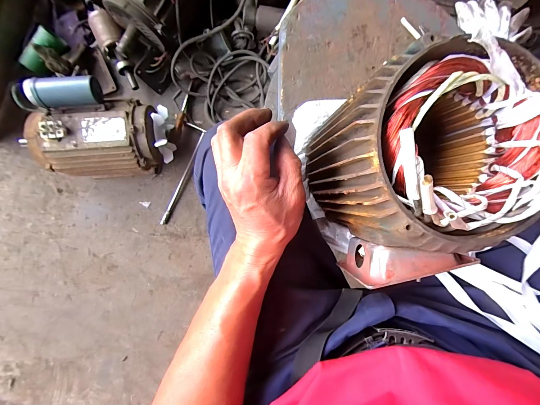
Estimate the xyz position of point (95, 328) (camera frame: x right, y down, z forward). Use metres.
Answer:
(-0.489, 0.353, 0.728)

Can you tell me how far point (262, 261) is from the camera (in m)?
0.251

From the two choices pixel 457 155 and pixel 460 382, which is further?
pixel 457 155

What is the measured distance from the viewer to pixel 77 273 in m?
0.725

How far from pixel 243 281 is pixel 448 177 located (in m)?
0.248

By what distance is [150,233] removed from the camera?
72.8 cm

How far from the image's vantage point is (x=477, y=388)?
0.227 m

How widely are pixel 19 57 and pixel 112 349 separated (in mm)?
787

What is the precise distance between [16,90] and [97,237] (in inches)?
15.18

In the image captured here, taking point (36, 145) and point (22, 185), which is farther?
point (22, 185)

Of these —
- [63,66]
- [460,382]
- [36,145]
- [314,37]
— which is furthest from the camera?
[63,66]

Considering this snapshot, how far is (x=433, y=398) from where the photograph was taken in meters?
0.235

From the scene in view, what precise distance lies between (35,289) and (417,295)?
91.6cm

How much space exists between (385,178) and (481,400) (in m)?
0.206

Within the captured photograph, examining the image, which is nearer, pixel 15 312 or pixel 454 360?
pixel 454 360

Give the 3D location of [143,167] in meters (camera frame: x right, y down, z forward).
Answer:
(-0.295, -0.082, 0.604)

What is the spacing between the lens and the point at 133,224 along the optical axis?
2.383 ft

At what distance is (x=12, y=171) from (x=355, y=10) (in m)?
0.858

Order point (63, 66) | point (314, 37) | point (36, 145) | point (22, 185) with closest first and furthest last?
point (314, 37)
point (36, 145)
point (63, 66)
point (22, 185)

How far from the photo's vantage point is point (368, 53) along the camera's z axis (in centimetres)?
41.1

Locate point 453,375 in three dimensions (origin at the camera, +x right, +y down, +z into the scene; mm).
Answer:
(172, 163, 244)

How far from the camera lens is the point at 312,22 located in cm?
40.0

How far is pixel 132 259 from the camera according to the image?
28.85 inches
